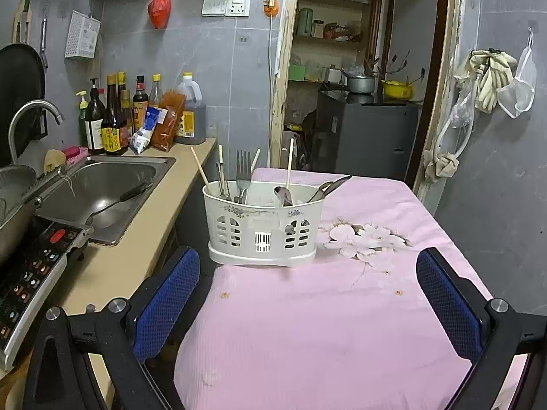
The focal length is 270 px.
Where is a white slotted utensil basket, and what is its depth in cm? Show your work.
Location: (260, 231)
Edges: (207, 222), (318, 225)
Size in the image = sqrt((318 - 207)^2 + (225 - 222)^2) = 111 px
Real size ≈ 17.2 cm
Distance = focal length * real size / size in the image = 270 * 17.2 / 111 = 41.8 cm
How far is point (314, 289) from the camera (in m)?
0.382
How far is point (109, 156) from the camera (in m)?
0.691
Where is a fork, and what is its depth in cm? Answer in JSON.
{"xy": [244, 189], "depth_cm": 42.0}
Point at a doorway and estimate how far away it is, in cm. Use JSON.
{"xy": [373, 6], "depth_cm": 186.3}
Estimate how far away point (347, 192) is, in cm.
68.9
